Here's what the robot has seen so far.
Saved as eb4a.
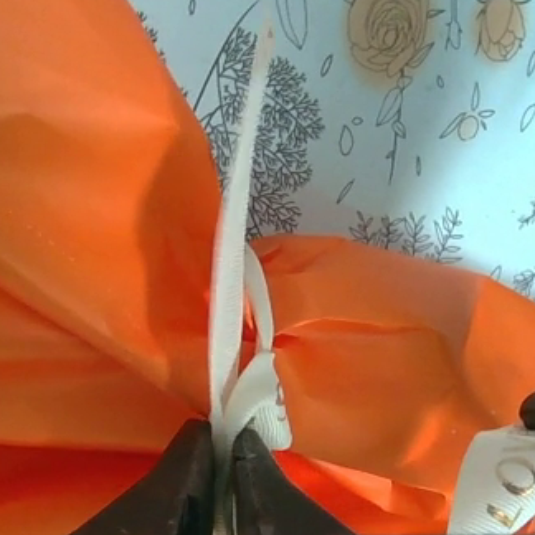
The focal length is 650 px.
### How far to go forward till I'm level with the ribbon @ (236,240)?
Roughly 2.6 cm.

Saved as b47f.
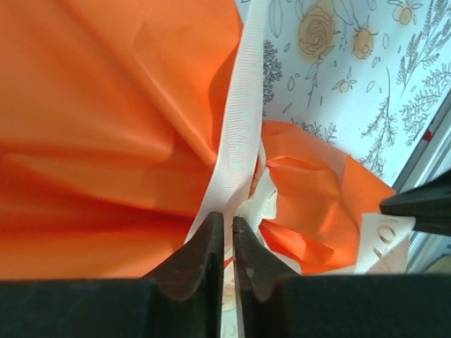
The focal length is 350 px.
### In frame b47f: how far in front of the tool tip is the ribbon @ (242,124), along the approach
Roughly 2.7 cm.

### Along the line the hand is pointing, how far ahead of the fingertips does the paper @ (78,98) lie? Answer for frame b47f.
Roughly 4.1 cm.

